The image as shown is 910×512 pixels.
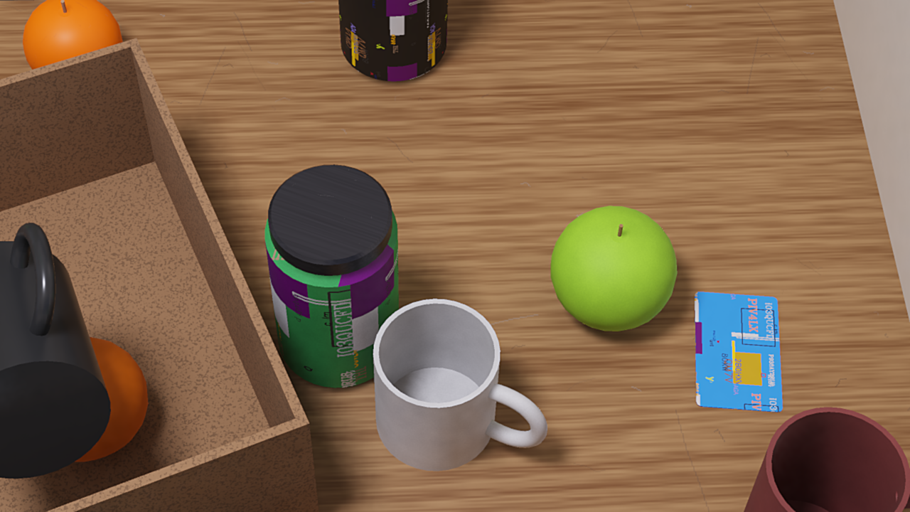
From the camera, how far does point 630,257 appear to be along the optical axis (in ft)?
3.29

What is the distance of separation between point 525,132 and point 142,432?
1.120ft

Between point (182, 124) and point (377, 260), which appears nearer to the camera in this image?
point (377, 260)

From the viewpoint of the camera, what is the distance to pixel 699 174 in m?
1.13

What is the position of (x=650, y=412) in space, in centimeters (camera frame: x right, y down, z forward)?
(12.2, 9.8, 102.3)

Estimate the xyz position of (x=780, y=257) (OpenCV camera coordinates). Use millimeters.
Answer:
(218, 1, 1091)

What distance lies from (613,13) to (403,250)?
264 mm

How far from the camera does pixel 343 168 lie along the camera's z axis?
0.95 m

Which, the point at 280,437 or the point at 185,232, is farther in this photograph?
the point at 185,232

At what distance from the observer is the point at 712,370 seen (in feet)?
3.41

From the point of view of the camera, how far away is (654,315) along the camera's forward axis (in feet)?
3.37

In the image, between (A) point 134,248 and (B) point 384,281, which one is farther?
(A) point 134,248

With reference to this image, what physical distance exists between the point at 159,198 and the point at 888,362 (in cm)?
49.2

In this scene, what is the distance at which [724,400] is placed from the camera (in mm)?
1028

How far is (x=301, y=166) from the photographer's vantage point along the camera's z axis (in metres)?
1.13

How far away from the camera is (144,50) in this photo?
3.882 ft

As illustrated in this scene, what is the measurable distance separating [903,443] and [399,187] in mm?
371
